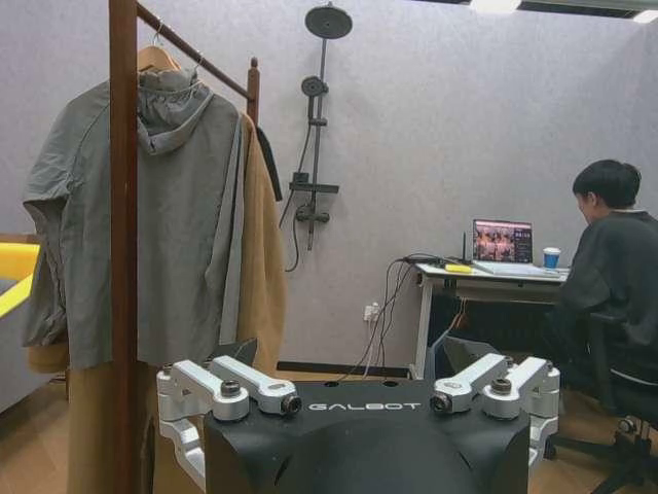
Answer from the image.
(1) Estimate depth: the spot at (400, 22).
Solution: It's roughly 88.4 in from the lens.
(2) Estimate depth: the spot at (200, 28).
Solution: It's roughly 87.7 in from the lens.
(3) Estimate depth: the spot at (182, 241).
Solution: It's roughly 34.7 in from the lens.
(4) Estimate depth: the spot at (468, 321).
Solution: It's roughly 76.4 in from the lens.
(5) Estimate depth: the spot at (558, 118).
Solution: It's roughly 91.4 in from the lens.
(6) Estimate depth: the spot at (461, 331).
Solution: It's roughly 74.5 in from the lens.
